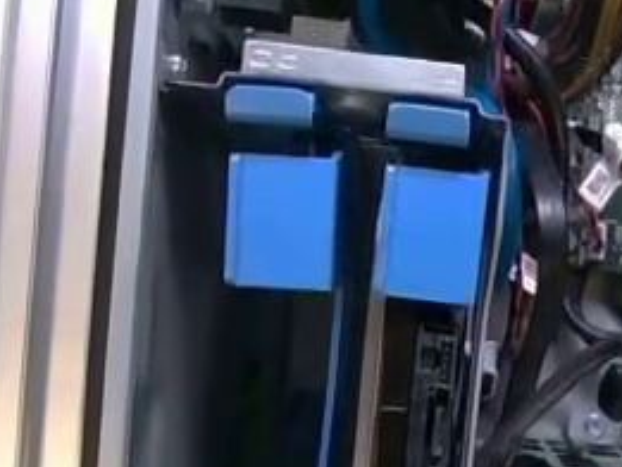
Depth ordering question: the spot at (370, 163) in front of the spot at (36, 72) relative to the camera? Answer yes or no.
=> Yes
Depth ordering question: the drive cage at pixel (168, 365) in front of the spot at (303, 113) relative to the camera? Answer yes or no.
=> No
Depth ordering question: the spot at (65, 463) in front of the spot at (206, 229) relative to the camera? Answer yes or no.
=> No
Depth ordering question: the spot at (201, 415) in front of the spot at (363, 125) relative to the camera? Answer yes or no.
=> No
